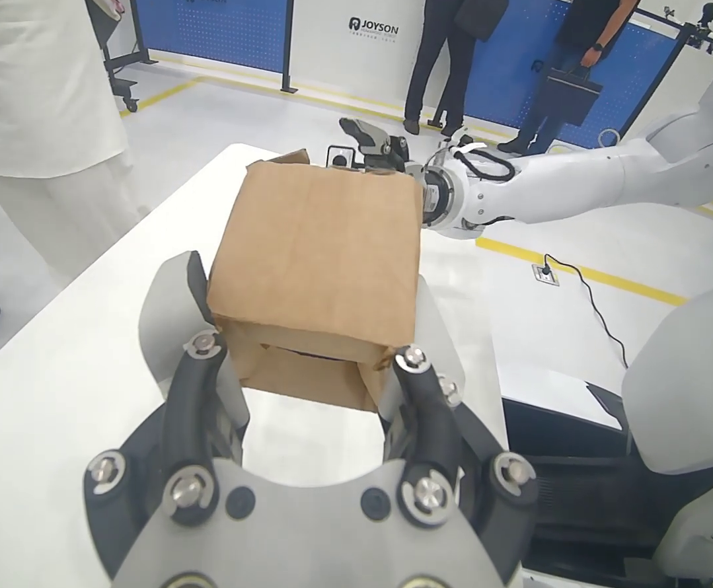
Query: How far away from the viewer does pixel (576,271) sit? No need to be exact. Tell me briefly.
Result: That's 181 centimeters.
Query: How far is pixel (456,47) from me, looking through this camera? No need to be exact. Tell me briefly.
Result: Roughly 216 centimeters from the viewpoint.
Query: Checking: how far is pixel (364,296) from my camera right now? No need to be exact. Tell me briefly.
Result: Pixel (364,296) sits about 10 centimeters away.
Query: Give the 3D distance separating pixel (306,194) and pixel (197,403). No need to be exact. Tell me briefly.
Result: Around 8 centimeters.
